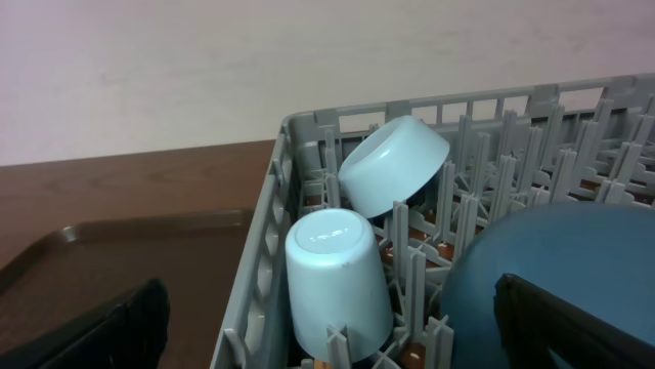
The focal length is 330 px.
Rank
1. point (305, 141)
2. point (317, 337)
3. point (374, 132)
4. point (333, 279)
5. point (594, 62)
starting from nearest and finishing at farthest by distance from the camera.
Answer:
1. point (333, 279)
2. point (317, 337)
3. point (374, 132)
4. point (305, 141)
5. point (594, 62)

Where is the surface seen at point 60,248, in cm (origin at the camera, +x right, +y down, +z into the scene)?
(-32.5, 8.1, 40.5)

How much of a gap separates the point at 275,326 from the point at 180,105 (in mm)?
498

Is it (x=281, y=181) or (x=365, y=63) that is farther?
(x=365, y=63)

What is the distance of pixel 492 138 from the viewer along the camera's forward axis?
0.421 metres

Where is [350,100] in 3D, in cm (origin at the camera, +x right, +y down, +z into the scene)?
(4.6, -14.3, 58.1)

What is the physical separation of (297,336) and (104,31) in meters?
0.585

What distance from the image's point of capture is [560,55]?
0.527 m

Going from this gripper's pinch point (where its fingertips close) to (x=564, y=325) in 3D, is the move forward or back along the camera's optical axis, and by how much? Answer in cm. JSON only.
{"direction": "back", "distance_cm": 2.7}

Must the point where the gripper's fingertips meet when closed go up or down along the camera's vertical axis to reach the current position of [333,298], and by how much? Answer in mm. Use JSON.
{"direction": "down", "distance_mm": 35}

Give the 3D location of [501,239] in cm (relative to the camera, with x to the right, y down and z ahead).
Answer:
(10.9, 3.5, 20.2)

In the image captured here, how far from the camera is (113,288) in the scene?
33.7 cm

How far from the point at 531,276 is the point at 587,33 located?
1.747 feet

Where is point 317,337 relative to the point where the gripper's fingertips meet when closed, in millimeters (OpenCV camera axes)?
(-4, 66, 121)

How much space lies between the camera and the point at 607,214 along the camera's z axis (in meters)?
0.198

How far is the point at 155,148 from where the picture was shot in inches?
25.36

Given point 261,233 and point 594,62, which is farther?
point 594,62

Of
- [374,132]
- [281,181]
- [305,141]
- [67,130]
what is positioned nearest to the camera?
[281,181]

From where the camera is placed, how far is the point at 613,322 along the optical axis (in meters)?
0.144

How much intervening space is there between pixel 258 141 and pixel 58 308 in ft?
1.270

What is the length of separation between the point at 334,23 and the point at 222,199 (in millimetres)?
322

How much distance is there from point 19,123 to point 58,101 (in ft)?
0.340

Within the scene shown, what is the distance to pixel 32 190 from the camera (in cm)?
56.3

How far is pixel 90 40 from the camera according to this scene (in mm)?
551

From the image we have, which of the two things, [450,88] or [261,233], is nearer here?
[261,233]

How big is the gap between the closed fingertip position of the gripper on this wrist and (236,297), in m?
0.108

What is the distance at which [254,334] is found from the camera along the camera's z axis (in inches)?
7.57
